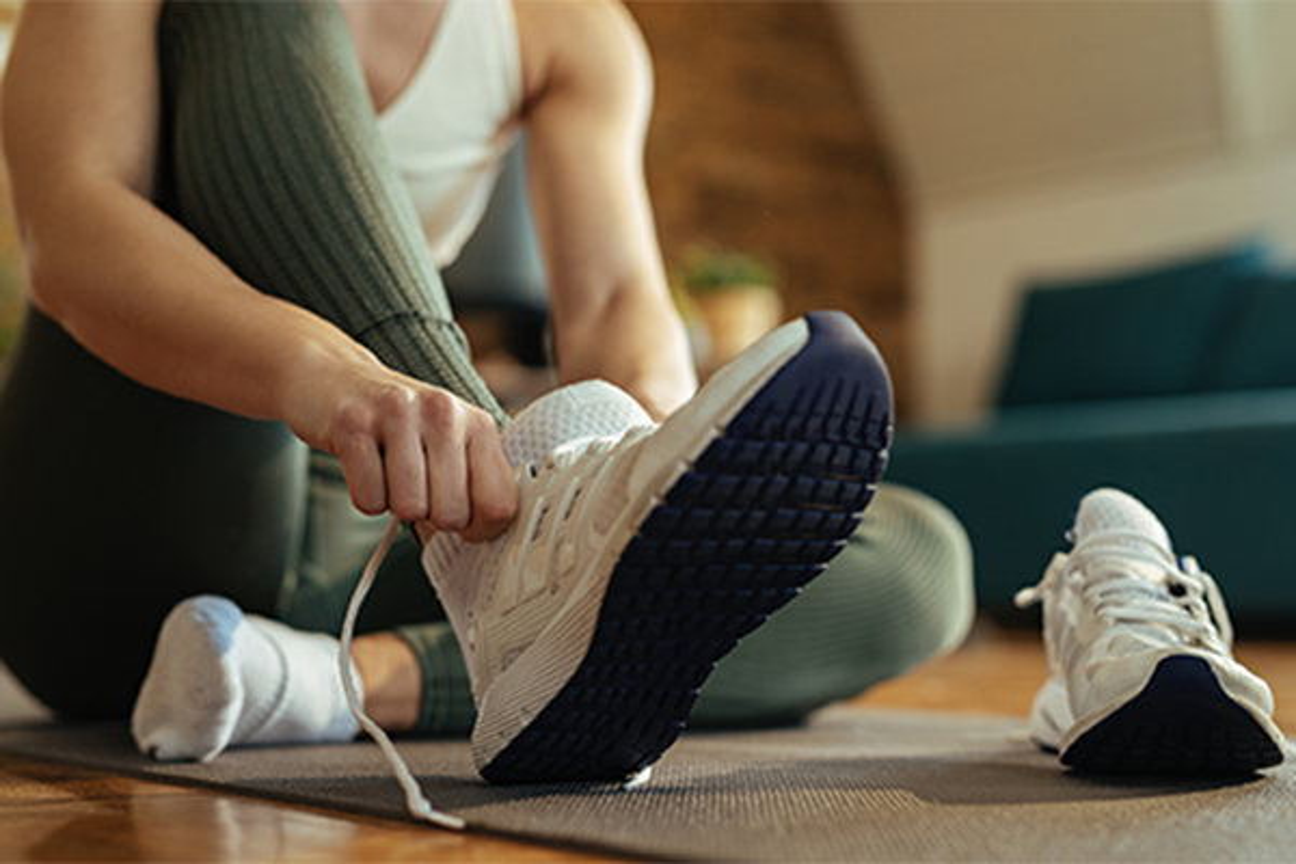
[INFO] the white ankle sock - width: 7.8cm
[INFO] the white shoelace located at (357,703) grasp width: 0.6cm
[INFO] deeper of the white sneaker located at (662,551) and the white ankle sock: the white ankle sock
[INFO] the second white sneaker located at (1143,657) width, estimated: 10.9cm
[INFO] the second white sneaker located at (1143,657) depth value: 88.8cm
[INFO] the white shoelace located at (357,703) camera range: 86.2cm
